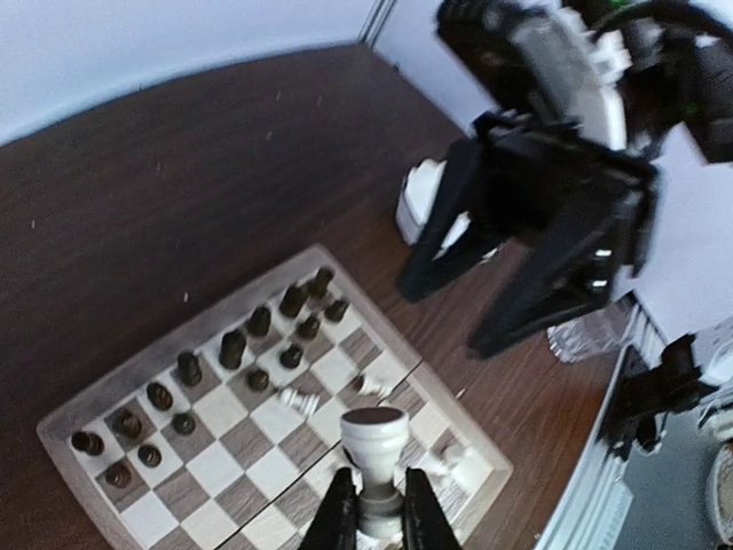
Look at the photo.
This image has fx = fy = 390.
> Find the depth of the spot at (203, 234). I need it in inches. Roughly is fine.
Approx. 13 inches
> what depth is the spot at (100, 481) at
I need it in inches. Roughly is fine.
Approx. 8 inches
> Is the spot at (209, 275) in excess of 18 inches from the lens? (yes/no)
No
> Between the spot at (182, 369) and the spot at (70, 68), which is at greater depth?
The spot at (70, 68)
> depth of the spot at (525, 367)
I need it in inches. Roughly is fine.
Approx. 17 inches
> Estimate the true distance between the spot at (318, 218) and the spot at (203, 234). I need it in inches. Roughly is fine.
Approx. 5 inches
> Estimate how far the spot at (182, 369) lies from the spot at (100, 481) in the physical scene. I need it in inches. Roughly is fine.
Approx. 4 inches
